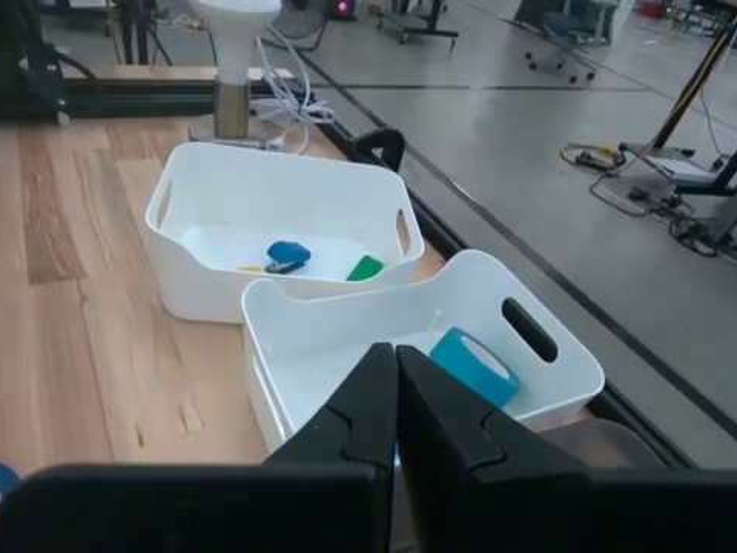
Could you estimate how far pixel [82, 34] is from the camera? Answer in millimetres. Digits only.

3189

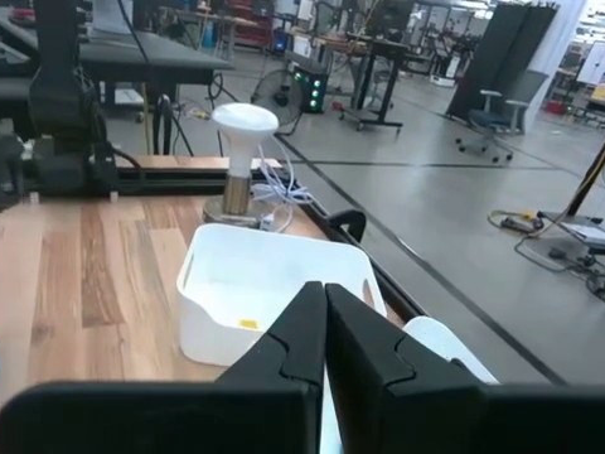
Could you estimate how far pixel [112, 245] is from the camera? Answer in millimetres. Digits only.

528

